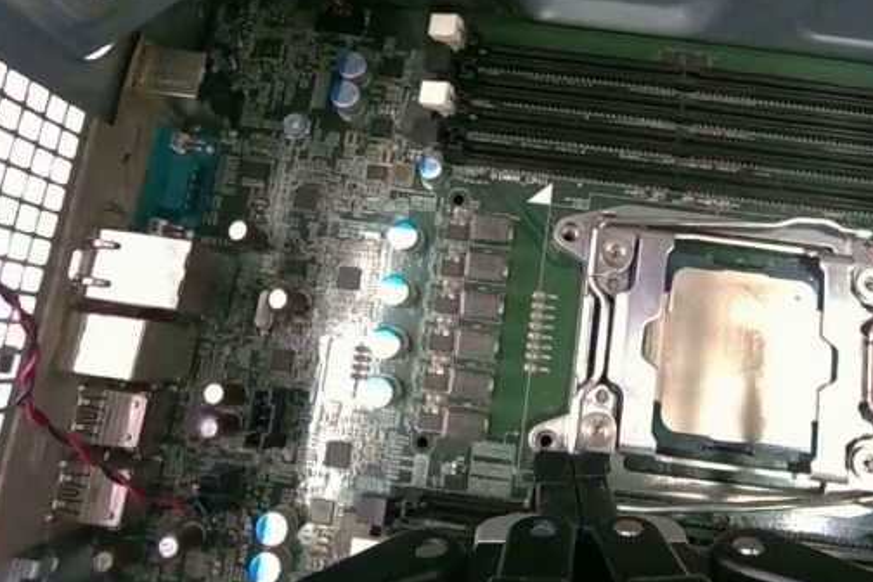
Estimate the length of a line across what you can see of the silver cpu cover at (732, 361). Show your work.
Actual size ≈ 7.5 cm
Opposite edges: (722, 507), (742, 222)
Size in the image = √((742 − 722)² + (507 − 222)²) = 286 px
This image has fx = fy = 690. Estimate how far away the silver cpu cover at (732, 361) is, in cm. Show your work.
Distance = focal length × actual size ÷ size in the image = 690 × 7.5 ÷ 286 = 18.1 cm
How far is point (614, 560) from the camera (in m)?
0.102
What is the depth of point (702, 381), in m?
0.176
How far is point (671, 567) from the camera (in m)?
0.099
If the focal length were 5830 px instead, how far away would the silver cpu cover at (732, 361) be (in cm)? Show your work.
Distance = focal length × actual size ÷ size in the image = 5830 × 7.5 ÷ 286 = 152.9 cm
